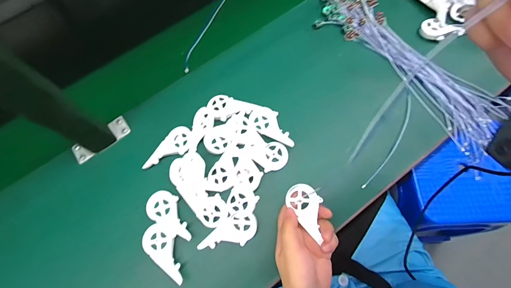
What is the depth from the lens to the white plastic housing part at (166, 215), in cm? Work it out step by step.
Edge pixels: (145, 209), (190, 233)
True size parallel to the image plane: about 8.0 cm
Size in pixels = sqrt((190 - 145)^2 + (233 - 209)^2) = 51 px
Focal length: about 260 px
Depth = focal length * true size / size in pixels = 260 * 8.0 / 51 = 40.8 cm
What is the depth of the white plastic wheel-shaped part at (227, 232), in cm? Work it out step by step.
Edge pixels: (197, 248), (256, 217)
True size parallel to the image plane: about 10.0 cm
Size in pixels = sqrt((256 - 197)^2 + (248 - 217)^2) = 67 px
Depth = focal length * true size / size in pixels = 260 * 10.0 / 67 = 38.8 cm
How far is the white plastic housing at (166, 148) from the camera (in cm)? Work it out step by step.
Edge pixels: (183, 126), (146, 169)
True size parallel to the image plane: about 9.9 cm
Size in pixels = sqrt((183 - 146)^2 + (169 - 126)^2) = 57 px
Depth = focal length * true size / size in pixels = 260 * 9.9 / 57 = 45.2 cm
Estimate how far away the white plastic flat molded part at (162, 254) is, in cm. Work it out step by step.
Edge pixels: (142, 240), (182, 280)
True size parallel to the image plane: about 8.6 cm
Size in pixels = sqrt((182 - 142)^2 + (280 - 240)^2) = 57 px
Depth = focal length * true size / size in pixels = 260 * 8.6 / 57 = 39.2 cm
